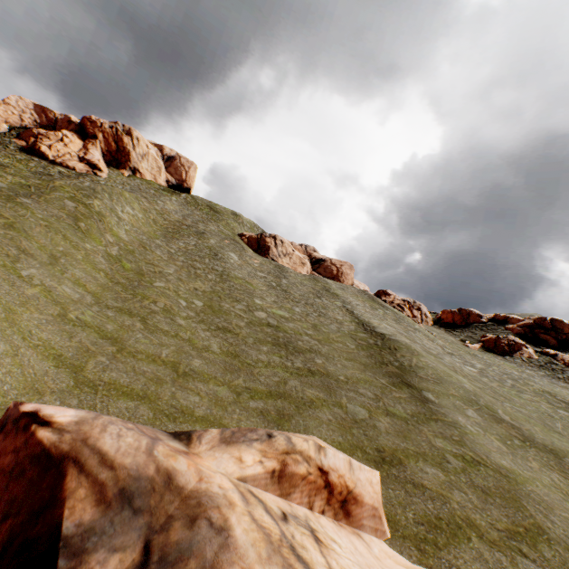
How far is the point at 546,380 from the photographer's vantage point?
119 feet

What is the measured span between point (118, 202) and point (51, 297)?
2357cm

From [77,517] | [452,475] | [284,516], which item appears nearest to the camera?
[77,517]

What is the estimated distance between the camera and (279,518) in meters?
6.19

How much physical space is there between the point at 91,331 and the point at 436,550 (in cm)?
1603

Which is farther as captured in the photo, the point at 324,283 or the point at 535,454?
the point at 324,283

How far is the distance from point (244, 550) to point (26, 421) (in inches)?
181

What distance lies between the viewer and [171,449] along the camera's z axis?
6.51 metres

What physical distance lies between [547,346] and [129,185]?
256 ft

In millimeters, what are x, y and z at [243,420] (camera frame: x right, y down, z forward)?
(-1781, 5927, 12665)

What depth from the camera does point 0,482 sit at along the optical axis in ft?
16.4

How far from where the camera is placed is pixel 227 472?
7.11 metres

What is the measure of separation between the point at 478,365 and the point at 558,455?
19.9 metres

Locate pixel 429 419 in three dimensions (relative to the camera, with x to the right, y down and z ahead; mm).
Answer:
(8066, 7517, 16190)

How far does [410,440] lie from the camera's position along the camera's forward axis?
1402 centimetres

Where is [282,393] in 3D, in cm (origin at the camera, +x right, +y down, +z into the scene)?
(-10, 586, 1552)

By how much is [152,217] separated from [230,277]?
17355 mm

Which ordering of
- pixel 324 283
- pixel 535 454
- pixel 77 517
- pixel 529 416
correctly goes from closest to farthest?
pixel 77 517, pixel 535 454, pixel 529 416, pixel 324 283

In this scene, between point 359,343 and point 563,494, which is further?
point 359,343

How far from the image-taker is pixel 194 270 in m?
31.0

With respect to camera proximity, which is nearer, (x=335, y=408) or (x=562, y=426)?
(x=335, y=408)

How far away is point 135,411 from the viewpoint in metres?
10.7

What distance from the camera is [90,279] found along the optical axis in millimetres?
18570
